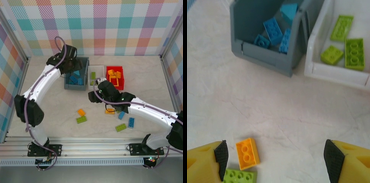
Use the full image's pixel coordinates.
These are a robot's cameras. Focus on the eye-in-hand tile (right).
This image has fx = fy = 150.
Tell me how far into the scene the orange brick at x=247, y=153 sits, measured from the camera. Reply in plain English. It's 26.7 centimetres away.
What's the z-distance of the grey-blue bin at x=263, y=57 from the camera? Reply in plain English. I'd estimate 30.1 centimetres.
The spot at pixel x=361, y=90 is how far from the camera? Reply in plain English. Approximately 27.9 centimetres.
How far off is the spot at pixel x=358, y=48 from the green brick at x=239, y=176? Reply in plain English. About 32.3 centimetres, straight-line.
